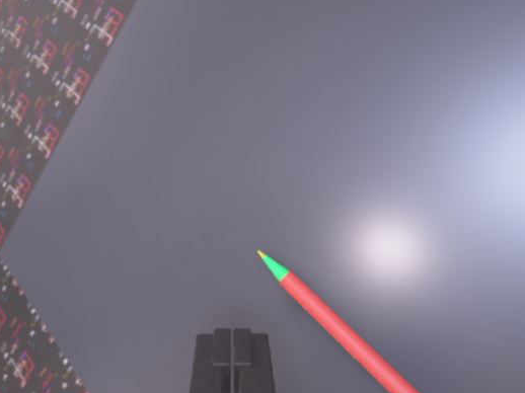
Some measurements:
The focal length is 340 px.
For alignment with the pen, how much vertical motion in the tool frame does the gripper need?

17 millimetres down

what's the in-plane offset to the spot at pixel 285,235 from the tool tip's line

27 millimetres to the right; 17 millimetres up

What forward distance along the gripper's pointing direction separates the fingertips from the pen?

6 millimetres

In the wrist camera's image, what's the vertical gap between the spot at pixel 276,11 and the gripper's pointing direction?

122 millimetres up

How far do I need to slide sideways to line up with the pen?

59 millimetres to the right

In the tool frame, what's the up-or-down component of the offset to the spot at pixel 125,175 from the tool axis?

29 millimetres up

